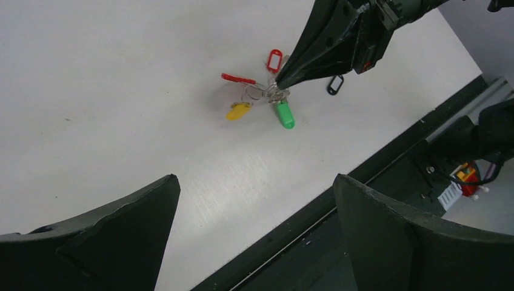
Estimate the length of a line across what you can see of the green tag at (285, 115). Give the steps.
Actual span ≈ 4.5 cm
Endpoints: (280, 102), (291, 128)
Apparent span = √((291 − 280)² + (128 − 102)²) = 28 px
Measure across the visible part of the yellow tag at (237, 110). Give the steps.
Actual span ≈ 4.0 cm
Endpoints: (228, 119), (247, 102)
Apparent span = √((247 − 228)² + (119 − 102)²) = 25 px
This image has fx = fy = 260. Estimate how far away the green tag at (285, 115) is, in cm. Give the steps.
Depth = focal length × actual span ÷ apparent span = 260 × 4.5 ÷ 28 = 41.8 cm
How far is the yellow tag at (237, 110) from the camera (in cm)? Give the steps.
Depth = focal length × actual span ÷ apparent span = 260 × 4.0 ÷ 25 = 41.6 cm
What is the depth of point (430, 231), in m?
0.070
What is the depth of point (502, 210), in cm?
53.0
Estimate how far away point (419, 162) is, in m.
0.495
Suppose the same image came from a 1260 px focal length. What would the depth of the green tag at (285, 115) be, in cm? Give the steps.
Depth = focal length × actual span ÷ apparent span = 1260 × 4.5 ÷ 28 = 202.5 cm
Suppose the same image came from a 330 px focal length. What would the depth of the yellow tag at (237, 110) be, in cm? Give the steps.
Depth = focal length × actual span ÷ apparent span = 330 × 4.0 ÷ 25 = 52.8 cm
